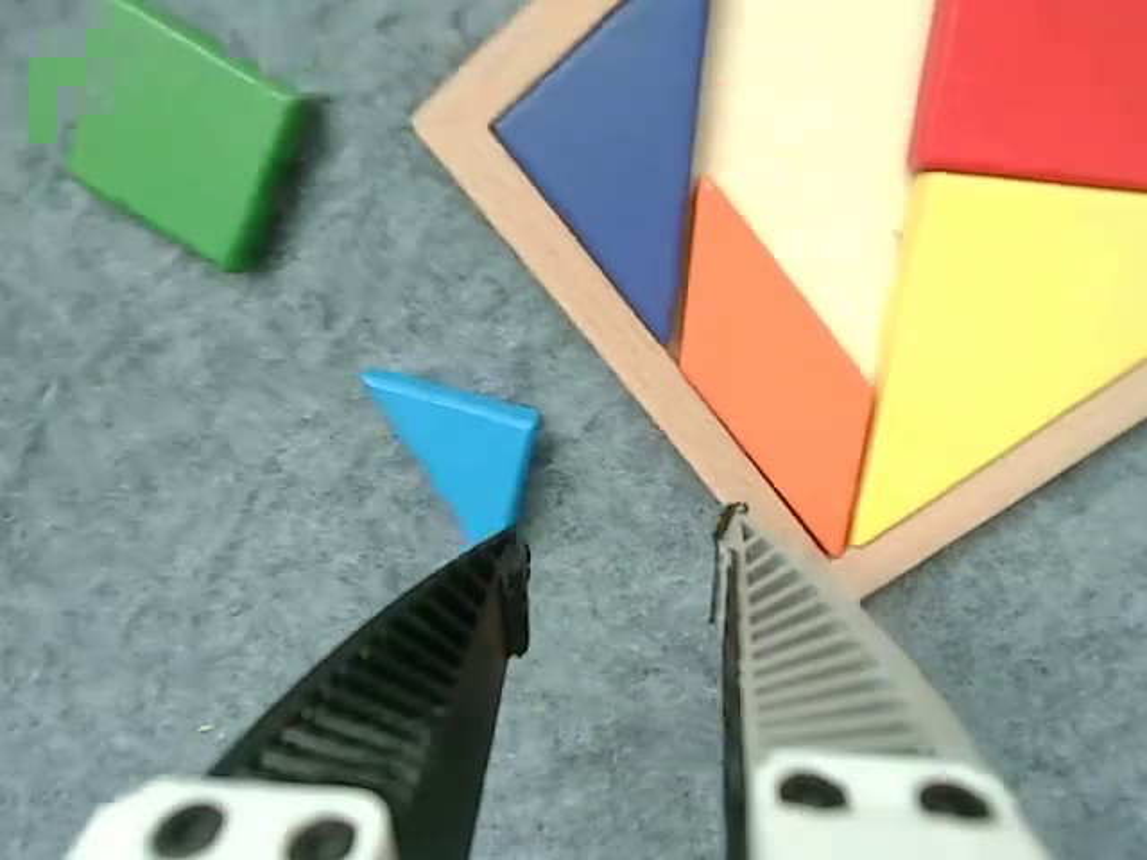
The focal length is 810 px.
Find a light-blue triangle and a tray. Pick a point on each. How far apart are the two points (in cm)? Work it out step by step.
Light-blue triangle: pixel (463, 450), depth ≈ 15.8 cm
Tray: pixel (529, 215), depth ≈ 14.4 cm
Gap in the image plane ≈ 4.4 cm
Depth gap = 15.8 − 14.4 = 1.4 cm
Distance = √(gap in the image plane² + depth gap²) = √(4.4² + 1.4²) = 4.6 cm
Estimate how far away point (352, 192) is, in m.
0.15
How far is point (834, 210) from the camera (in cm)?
14.6
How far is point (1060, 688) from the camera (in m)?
0.17
